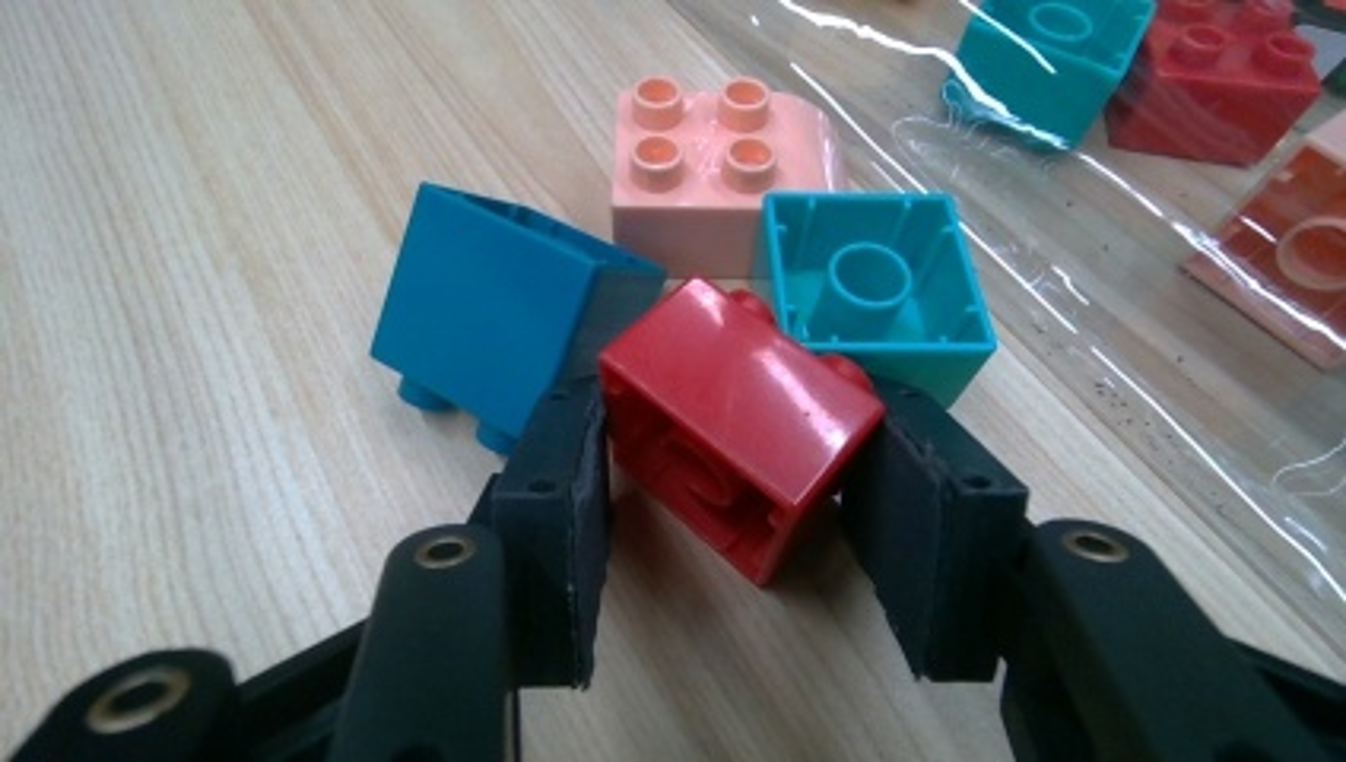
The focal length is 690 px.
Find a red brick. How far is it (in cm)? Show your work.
Location: (738, 423)
Opposite edges: (616, 341), (829, 490)
Size in pixels = √((829 - 616)² + (490 - 341)²) = 260 px
Physical size ≈ 2.8 cm
Depth = focal length × physical size / size in pixels = 690 × 2.8 / 260 = 7.4 cm
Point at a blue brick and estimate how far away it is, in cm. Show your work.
Location: (480, 309)
Opposite edges: (446, 407), (542, 214)
Size in pixels = √((542 - 446)² + (407 - 214)²) = 216 px
Physical size ≈ 3.2 cm
Depth = focal length × physical size / size in pixels = 690 × 3.2 / 216 = 10.2 cm
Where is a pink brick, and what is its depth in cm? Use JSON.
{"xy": [709, 150], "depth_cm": 12.3}
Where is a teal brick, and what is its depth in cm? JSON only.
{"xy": [871, 287], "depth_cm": 11.3}
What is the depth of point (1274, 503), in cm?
11.2
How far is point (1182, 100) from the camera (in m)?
0.139
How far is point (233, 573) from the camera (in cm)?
10.3
